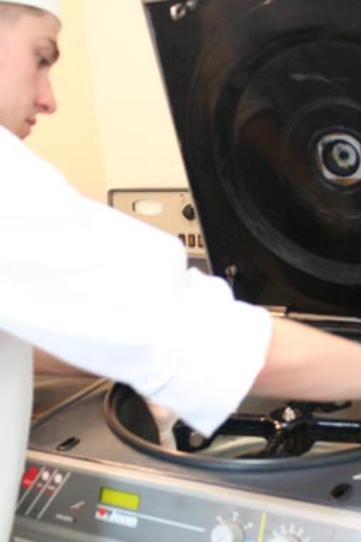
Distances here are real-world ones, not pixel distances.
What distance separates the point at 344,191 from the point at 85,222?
0.66m

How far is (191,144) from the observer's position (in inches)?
56.9

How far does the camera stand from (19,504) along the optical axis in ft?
3.67

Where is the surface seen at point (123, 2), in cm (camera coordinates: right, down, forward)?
(-14, -65, 217)

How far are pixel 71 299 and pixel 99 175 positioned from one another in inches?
61.6

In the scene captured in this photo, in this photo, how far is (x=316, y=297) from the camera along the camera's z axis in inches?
58.4

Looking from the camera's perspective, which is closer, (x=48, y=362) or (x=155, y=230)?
(x=155, y=230)

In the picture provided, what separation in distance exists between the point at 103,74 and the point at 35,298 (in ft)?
5.09

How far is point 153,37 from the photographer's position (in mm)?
1353

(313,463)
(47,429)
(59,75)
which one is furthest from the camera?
(59,75)

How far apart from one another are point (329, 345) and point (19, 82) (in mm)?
470

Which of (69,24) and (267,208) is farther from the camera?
(69,24)

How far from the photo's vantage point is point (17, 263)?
0.81 m

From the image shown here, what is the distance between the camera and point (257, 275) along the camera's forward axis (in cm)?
152

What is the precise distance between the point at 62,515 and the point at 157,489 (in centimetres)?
15

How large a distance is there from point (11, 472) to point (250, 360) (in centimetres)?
37

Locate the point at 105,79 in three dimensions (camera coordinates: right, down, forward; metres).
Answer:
(-0.19, -0.49, 2.27)

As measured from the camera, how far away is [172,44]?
1352mm

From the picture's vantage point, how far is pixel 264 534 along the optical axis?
0.90 meters

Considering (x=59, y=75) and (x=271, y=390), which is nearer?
(x=271, y=390)

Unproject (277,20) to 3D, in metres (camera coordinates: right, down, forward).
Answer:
(0.14, -0.35, 1.24)

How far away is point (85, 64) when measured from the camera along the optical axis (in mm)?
2267

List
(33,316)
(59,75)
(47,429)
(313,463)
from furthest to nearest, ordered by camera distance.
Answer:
1. (59,75)
2. (47,429)
3. (313,463)
4. (33,316)
